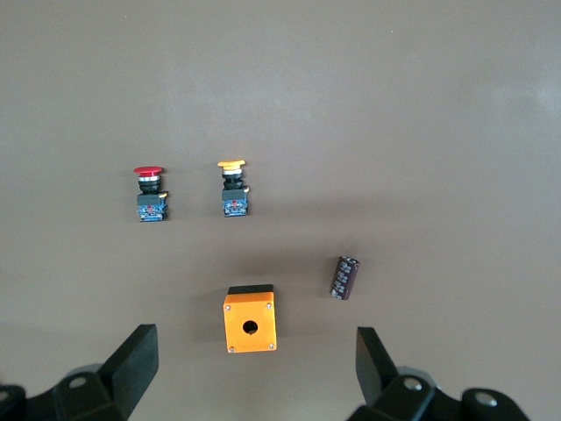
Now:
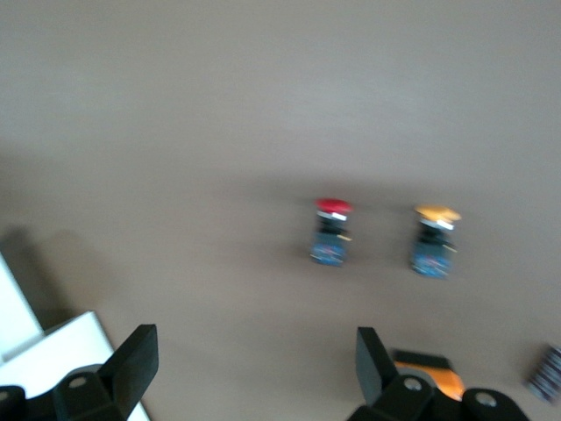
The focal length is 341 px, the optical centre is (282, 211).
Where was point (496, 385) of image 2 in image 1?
[312, 298]
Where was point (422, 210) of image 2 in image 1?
[223, 165]
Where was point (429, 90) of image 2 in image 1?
[207, 66]
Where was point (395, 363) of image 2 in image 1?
[227, 296]
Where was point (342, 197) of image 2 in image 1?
[157, 164]
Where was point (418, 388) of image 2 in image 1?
on the gripper
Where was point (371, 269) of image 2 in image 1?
[194, 221]
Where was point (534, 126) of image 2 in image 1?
[289, 87]
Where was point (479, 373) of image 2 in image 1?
[297, 291]
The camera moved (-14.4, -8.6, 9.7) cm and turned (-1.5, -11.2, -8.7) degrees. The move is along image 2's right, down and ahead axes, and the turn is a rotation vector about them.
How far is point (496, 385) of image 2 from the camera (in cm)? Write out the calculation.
Match in image 1: (312, 298)
Lens distortion: small
Without the rotation = (312, 298) rotated by (1.5, 11.2, 8.7) degrees = (367, 300)
Parallax in x = 367 - 496 = -129 px
Pixels from centre = 367 - 282 = 85 px
Depth = (focal length * move right - pixels from centre * move ahead) / parallax = (341 * (-14.4) - 85 * 9.7) / (-129) = (-4910.4 - 824.5) / (-129) = -5734.9 / (-129) = 44.5 cm
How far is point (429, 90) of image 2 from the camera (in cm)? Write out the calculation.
Match in image 1: (207, 66)
Lens distortion: small
Without the rotation = (207, 66) rotated by (1.5, 11.2, 8.7) degrees = (297, 53)
Parallax in x = 297 - 429 = -132 px
Pixels from centre = 297 - 282 = 15 px
Depth = (focal length * move right - pixels from centre * move ahead) / parallax = (341 * (-14.4) - 15 * 9.7) / (-132) = (-4910.4 - 145.5) / (-132) = -5055.9 / (-132) = 38.3 cm
